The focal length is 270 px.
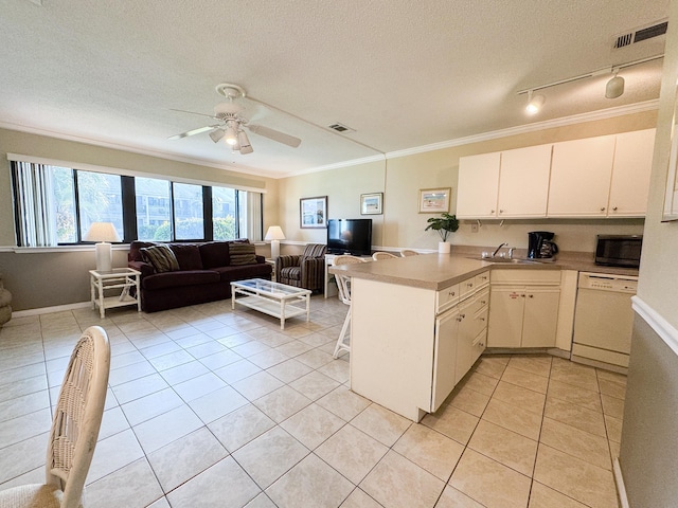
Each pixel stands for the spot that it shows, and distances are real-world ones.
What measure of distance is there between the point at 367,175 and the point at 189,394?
4028 millimetres

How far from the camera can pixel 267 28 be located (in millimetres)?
1712

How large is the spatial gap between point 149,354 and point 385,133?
3.63 meters

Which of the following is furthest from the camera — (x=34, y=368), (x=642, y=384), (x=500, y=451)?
(x=34, y=368)

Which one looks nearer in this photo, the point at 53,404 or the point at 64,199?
the point at 53,404

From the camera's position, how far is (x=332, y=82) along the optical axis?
2.33m

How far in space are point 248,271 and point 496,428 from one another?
13.9 feet

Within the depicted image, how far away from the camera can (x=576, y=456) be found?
58.8 inches

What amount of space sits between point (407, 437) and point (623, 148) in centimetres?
309

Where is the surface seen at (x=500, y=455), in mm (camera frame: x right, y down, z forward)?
(893, 1116, 1493)

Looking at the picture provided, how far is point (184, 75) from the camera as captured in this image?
2248 mm

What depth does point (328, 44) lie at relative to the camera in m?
1.86

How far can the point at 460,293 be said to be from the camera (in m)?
1.92

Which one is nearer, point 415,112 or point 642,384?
point 642,384

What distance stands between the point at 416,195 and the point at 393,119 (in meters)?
1.36

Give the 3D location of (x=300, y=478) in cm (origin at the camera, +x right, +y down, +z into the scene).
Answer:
(-19, 110, 133)

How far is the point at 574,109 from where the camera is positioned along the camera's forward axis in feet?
9.00

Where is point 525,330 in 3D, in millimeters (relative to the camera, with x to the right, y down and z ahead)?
(1828, 751, 2641)

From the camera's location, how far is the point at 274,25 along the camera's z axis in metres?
1.69

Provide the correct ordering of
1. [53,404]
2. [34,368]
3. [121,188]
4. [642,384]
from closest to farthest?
[642,384] < [53,404] < [34,368] < [121,188]

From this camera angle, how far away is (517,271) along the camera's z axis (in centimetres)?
260

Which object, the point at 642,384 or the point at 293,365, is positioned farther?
the point at 293,365

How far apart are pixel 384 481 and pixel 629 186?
10.4 feet
